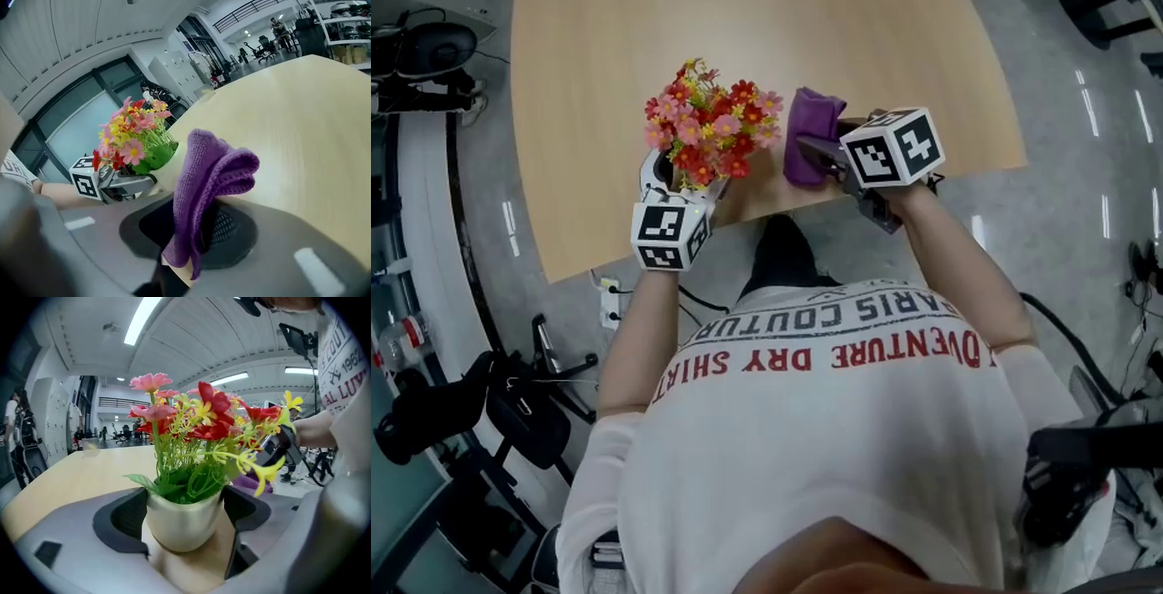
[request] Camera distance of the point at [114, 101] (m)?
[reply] 1.966 metres.
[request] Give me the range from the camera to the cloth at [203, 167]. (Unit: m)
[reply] 0.077 metres.
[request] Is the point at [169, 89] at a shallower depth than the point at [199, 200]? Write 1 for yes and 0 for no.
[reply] 0
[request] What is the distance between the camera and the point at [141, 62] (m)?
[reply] 1.958 metres.
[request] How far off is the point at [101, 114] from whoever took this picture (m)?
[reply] 1.834 metres.
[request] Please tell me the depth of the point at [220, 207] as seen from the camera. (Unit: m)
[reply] 0.074 metres.
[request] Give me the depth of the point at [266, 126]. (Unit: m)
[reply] 0.197 metres.
